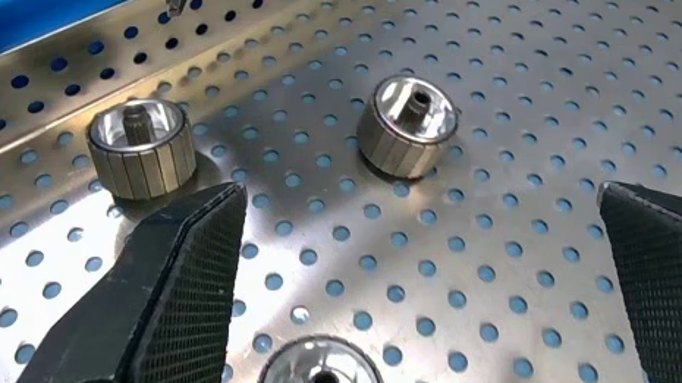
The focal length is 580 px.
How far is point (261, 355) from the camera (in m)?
0.18
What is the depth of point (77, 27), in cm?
20.7
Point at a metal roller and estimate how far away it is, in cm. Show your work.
Location: (138, 138)
Opposite edges: (133, 99), (150, 198)
Size in the image = √((150 - 133)² + (198 - 99)²) = 100 px
Real size ≈ 3.5 cm
Distance = focal length × real size / size in the image = 580 × 3.5 / 100 = 20.3 cm
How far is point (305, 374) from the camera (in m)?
0.16
